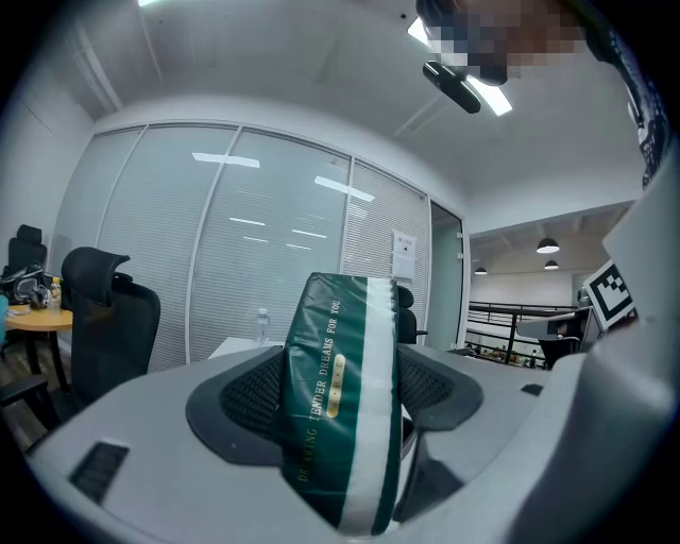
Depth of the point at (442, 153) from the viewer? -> That's 2018mm.
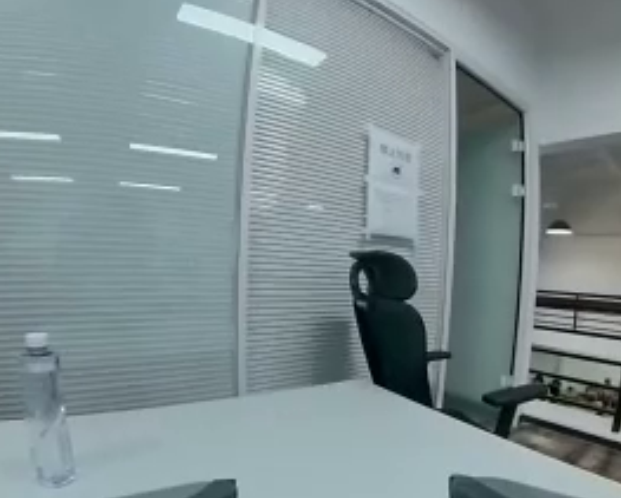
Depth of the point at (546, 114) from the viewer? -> That's 2288mm.
